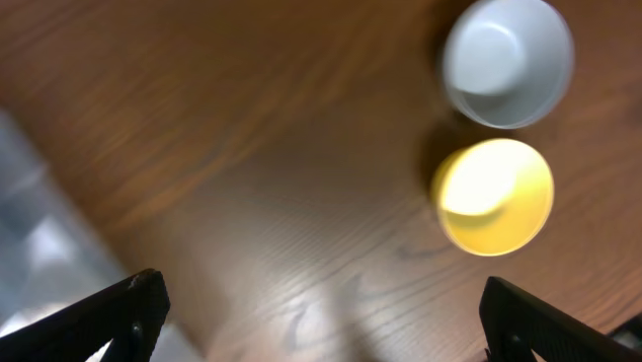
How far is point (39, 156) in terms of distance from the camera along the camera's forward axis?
317 mm

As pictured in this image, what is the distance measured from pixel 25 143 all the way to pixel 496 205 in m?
0.493

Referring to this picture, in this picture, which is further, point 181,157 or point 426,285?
point 426,285

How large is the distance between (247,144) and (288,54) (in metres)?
0.098

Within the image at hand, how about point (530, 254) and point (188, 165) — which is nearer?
point (188, 165)

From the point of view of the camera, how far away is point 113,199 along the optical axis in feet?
1.089

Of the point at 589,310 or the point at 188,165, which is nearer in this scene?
the point at 188,165

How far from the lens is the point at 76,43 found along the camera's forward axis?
30.3cm

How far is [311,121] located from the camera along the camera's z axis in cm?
33.7

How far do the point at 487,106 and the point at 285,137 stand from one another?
21.8 centimetres

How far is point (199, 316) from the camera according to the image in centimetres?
36.4

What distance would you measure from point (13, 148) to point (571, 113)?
581mm

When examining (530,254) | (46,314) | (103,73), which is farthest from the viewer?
(530,254)

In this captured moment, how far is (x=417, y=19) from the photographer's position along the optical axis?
330 mm

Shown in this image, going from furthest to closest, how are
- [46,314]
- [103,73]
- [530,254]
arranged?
[530,254], [46,314], [103,73]

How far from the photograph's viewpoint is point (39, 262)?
0.331m

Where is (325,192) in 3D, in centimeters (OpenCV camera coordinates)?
(0.5, 1.2, 35.2)

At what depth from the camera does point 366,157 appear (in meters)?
0.350

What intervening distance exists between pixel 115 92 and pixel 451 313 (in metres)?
0.440

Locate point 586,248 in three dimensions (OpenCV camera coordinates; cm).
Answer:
(32.4, 8.3, 39.8)

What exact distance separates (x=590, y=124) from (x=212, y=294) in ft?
1.524

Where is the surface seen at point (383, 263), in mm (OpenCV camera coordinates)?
(71, 93, 374)

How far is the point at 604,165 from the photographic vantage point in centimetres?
37.9
